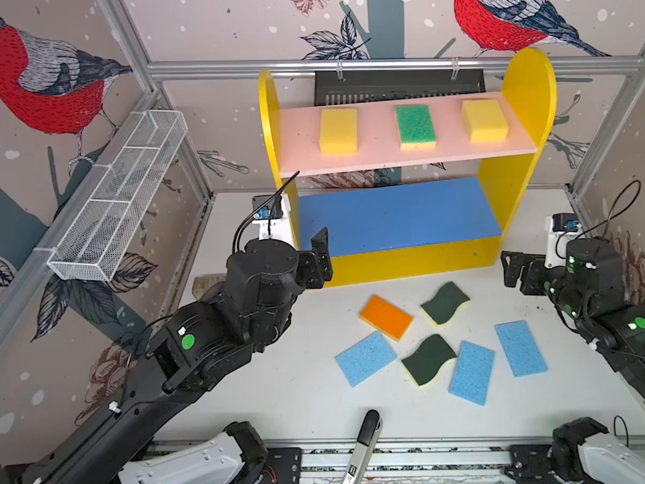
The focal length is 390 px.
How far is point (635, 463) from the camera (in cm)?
56.5
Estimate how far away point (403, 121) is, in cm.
76.5
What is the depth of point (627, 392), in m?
0.84
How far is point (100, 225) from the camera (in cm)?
74.3
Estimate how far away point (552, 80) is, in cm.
68.2
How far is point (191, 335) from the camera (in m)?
0.40
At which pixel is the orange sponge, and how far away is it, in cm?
(385, 319), 94.8 cm
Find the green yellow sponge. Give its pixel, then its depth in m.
(415, 123), 0.756 m
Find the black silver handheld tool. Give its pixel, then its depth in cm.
(372, 426), 74.7 cm
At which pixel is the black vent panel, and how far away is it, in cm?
(329, 87), 94.8 cm
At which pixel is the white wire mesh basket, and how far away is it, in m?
(101, 226), 0.741 m
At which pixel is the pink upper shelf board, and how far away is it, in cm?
(378, 148), 73.9 cm
